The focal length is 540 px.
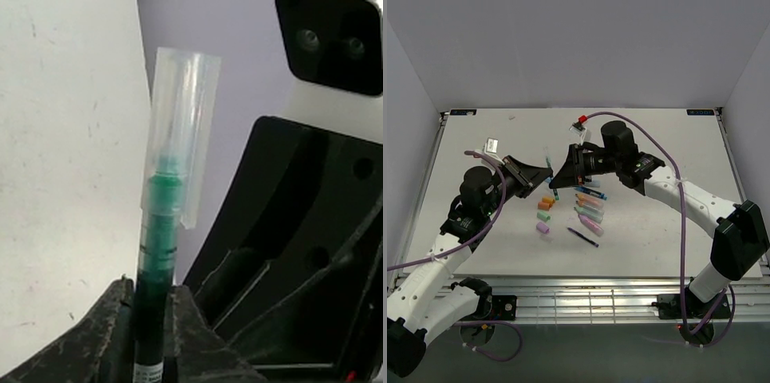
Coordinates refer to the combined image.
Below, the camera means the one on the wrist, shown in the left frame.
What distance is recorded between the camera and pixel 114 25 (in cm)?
78.7

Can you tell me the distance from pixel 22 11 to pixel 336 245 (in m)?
0.52

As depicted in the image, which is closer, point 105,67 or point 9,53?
point 9,53

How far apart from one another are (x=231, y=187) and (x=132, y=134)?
0.59 m

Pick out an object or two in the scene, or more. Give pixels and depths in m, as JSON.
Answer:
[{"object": "green pen", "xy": [154, 250], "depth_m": 0.133}]

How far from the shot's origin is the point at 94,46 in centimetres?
72.3

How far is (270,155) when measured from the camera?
19.7cm

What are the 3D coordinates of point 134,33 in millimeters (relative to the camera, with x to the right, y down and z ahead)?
(-88, -240, 849)

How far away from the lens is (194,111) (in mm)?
127

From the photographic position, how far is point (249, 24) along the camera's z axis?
0.85 m

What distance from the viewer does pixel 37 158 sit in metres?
0.57

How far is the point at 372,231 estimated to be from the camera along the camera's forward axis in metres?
0.18

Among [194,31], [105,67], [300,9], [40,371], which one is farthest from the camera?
[194,31]

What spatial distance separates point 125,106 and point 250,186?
60.1 centimetres

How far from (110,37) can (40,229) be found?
0.34 metres

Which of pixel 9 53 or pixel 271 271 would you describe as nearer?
pixel 271 271

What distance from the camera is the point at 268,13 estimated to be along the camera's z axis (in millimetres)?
841

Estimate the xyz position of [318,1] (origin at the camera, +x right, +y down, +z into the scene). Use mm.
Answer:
(42, -63, 187)
